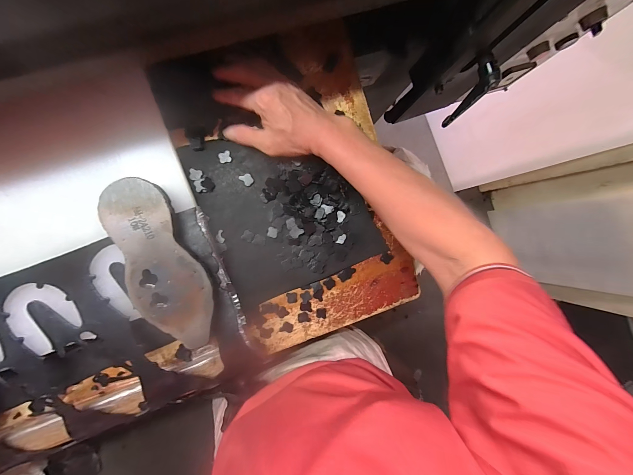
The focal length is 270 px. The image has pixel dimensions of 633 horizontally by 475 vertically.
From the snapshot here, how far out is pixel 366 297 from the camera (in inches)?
15.77

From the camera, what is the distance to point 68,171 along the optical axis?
1.029 ft

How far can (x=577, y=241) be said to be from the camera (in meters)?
1.121

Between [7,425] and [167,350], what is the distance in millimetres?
197

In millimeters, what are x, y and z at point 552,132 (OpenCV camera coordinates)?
(889, -398, 1005)

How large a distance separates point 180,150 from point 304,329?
29.7 centimetres

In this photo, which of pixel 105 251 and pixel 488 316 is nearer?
pixel 488 316

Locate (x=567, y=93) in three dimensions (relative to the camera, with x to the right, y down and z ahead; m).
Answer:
(0.870, -0.502, 0.925)

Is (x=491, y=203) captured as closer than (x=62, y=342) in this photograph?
No

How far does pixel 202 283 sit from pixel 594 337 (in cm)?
172.9

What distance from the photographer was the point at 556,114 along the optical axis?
38.30 inches

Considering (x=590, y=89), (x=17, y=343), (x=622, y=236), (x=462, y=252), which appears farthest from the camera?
(x=622, y=236)

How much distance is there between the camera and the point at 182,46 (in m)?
0.277

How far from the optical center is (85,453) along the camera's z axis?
1130 mm

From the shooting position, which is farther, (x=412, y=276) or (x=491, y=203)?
(x=491, y=203)

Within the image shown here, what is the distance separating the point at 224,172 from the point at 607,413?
0.405 m

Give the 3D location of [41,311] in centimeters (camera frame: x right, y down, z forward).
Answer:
(-32.1, 8.6, 31.0)

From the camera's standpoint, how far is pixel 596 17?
0.385m

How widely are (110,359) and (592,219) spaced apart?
1.528 m

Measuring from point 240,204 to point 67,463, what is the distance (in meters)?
1.504

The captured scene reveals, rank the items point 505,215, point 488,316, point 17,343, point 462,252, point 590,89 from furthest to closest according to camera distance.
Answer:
point 505,215 > point 590,89 > point 17,343 > point 462,252 > point 488,316

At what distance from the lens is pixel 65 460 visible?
3.520 ft

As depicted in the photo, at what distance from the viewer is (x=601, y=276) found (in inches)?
43.45
